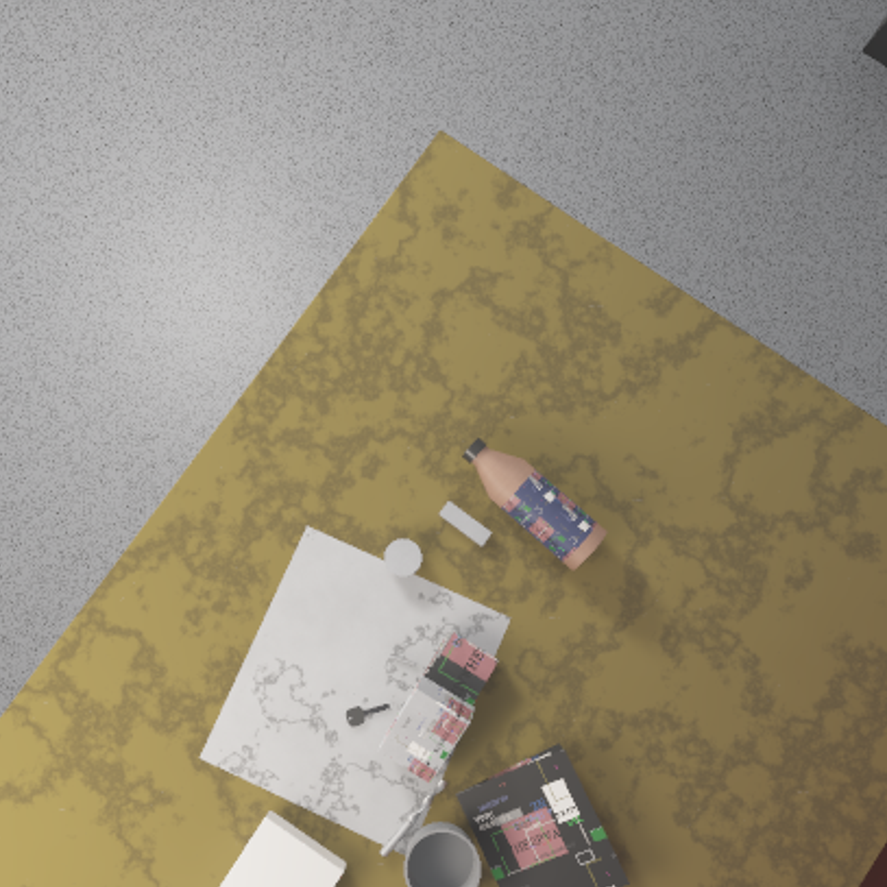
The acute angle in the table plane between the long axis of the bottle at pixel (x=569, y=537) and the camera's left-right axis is 41°.
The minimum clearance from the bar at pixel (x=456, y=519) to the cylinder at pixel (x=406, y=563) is 4.5 cm.
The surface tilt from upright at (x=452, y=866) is 90°.
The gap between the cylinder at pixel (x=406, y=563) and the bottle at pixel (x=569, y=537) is 10.0 cm.
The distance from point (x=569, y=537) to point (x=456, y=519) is 13.4 cm.
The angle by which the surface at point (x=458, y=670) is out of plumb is 90°.
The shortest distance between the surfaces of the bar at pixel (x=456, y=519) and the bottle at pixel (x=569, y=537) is 2.9 cm.
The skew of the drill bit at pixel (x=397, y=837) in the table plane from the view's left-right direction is 49°.
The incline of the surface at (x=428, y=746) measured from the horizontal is 22°.
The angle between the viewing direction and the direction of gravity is 10°.
